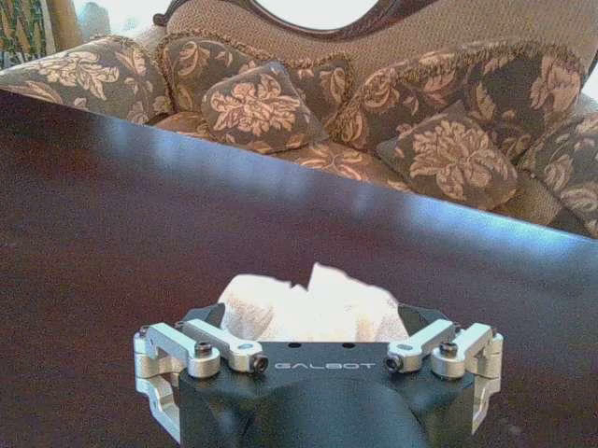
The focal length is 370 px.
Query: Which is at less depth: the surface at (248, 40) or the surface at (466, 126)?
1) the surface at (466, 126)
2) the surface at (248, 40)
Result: 1) the surface at (466, 126)
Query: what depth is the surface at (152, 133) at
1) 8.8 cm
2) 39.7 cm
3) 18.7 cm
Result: 2) 39.7 cm
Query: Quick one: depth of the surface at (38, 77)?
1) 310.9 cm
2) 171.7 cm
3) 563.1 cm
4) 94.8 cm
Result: 4) 94.8 cm
